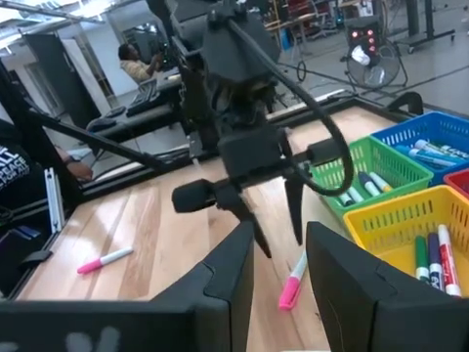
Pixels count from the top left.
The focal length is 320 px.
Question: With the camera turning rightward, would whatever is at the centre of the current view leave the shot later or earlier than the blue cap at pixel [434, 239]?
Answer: earlier

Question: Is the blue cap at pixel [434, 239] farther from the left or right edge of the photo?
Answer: left

